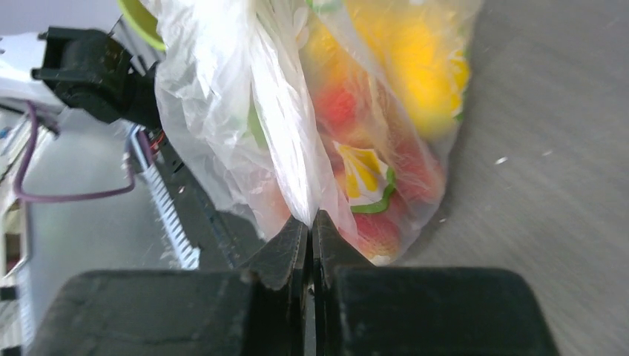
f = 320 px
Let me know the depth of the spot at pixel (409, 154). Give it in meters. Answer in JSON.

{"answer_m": 0.222}

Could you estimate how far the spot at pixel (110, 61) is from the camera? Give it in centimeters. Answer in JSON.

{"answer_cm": 35.5}

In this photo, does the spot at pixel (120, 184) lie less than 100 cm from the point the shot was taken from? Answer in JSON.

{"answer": true}

